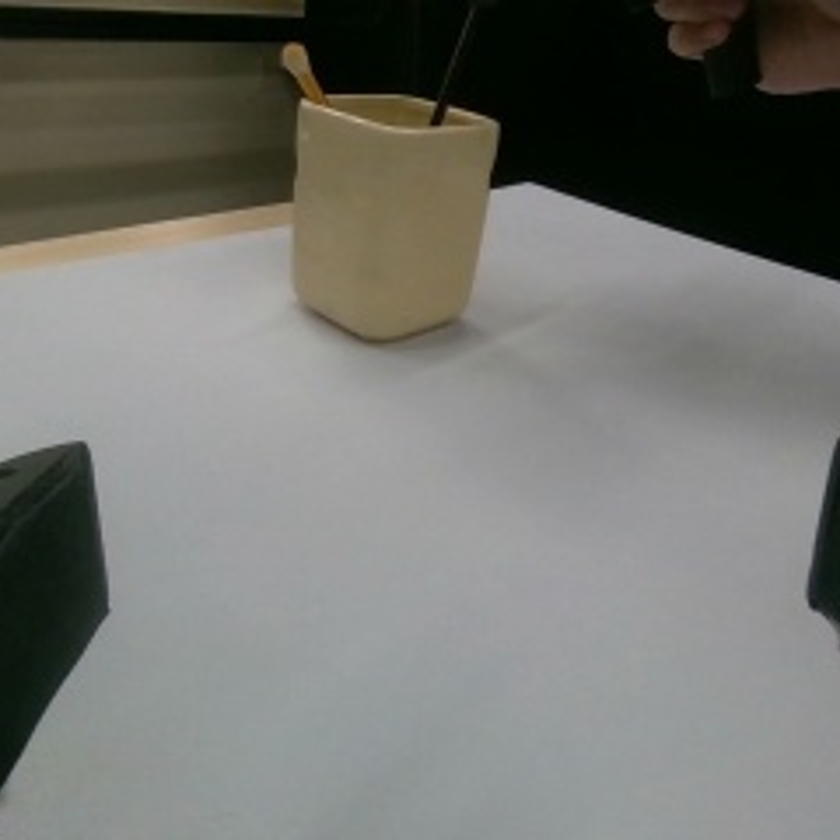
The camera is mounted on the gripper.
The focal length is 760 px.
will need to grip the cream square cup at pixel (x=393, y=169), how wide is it 96 mm.
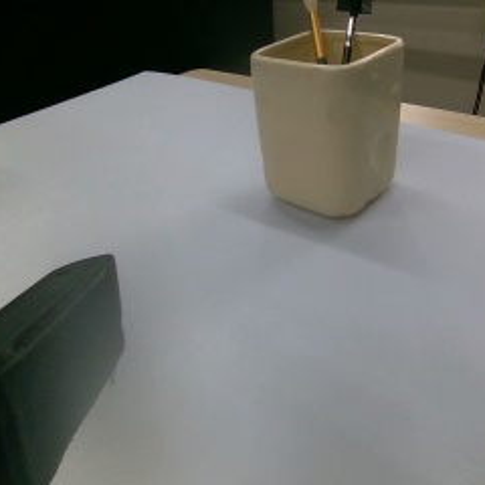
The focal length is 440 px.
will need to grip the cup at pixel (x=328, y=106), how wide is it 98 mm.
